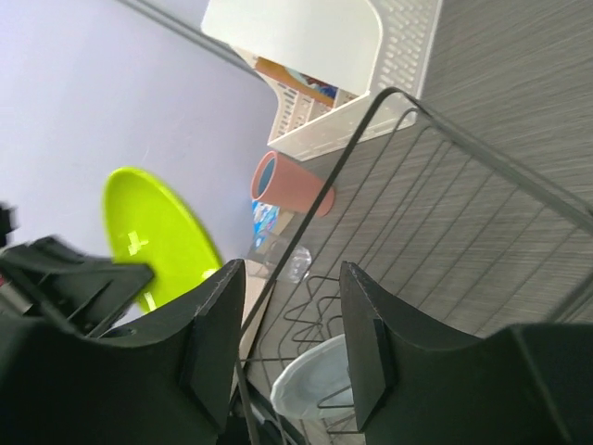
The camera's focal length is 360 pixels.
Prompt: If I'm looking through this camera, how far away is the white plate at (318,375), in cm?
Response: Seen from the camera, the white plate at (318,375) lies at a depth of 34.7 centimetres.

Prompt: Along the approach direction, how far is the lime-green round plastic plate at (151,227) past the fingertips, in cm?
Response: To be level with the lime-green round plastic plate at (151,227), the gripper must still advance 8.7 centimetres.

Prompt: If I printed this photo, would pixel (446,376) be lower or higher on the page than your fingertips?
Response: Pixel (446,376) is lower in the photo.

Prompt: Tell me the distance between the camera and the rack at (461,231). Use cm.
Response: The camera sees the rack at (461,231) at a depth of 38.6 centimetres.

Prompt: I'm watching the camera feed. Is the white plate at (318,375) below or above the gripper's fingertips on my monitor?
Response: In the photo, the white plate at (318,375) is below the gripper's fingertips.

